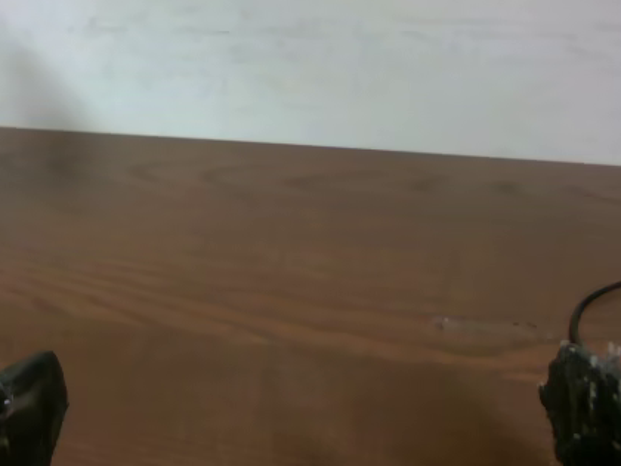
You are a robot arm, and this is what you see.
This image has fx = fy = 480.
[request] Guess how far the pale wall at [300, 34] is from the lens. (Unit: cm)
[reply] Depth: 56 centimetres.
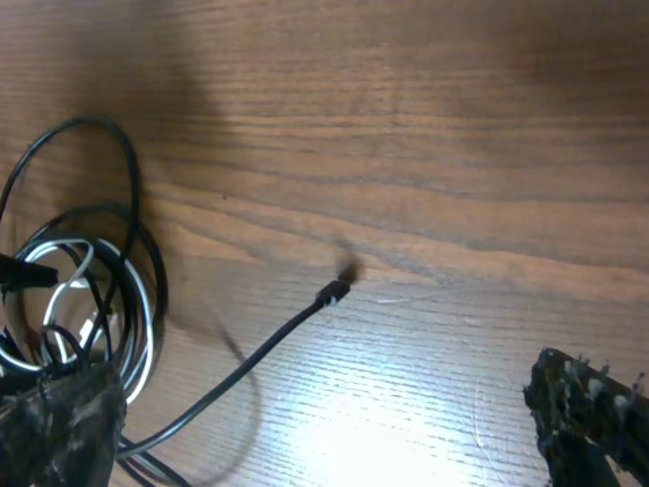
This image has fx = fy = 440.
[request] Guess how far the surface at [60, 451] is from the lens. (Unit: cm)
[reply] Depth: 7 centimetres.
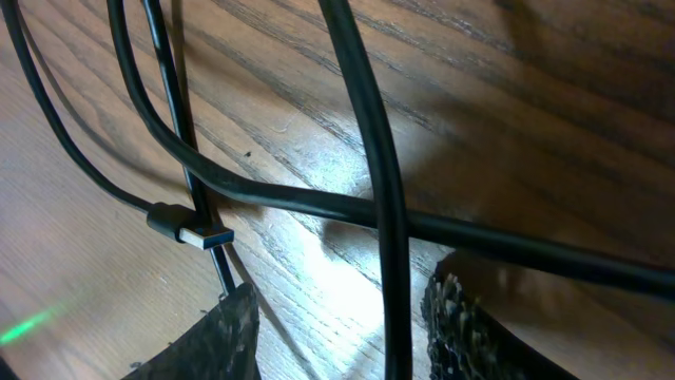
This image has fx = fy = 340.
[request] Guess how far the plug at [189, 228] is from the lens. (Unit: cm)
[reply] Depth: 12 centimetres.
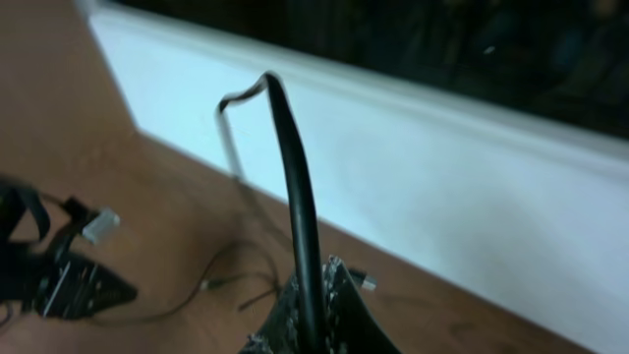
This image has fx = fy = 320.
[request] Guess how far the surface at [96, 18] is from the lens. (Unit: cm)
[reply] Depth: 79 centimetres.
